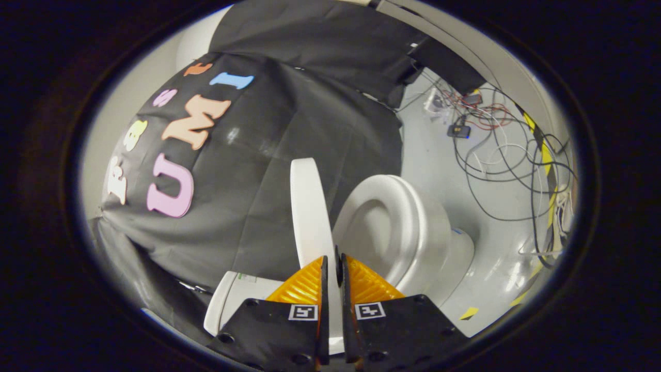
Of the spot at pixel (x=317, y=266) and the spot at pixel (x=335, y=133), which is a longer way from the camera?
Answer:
spot at pixel (x=335, y=133)
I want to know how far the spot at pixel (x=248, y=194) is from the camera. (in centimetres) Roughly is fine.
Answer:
67
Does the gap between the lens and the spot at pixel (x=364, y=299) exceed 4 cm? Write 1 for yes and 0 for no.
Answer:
1
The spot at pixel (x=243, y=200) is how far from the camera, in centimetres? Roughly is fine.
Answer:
65
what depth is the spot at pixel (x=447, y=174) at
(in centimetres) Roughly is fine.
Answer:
54
